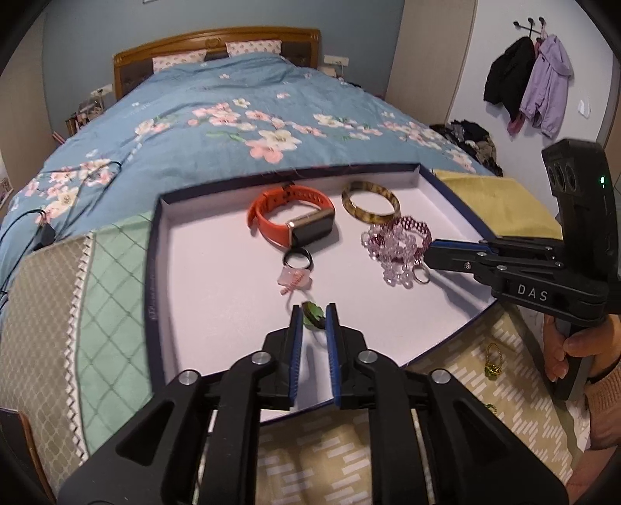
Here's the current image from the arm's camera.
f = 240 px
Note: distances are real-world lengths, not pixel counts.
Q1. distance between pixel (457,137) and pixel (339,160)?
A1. Around 55.8 in

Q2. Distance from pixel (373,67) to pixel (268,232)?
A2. Around 104.8 in

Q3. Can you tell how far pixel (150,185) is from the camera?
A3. Around 12.7 in

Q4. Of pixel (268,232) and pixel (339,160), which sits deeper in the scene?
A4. Pixel (339,160)

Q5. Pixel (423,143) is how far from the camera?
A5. Around 26.6 in

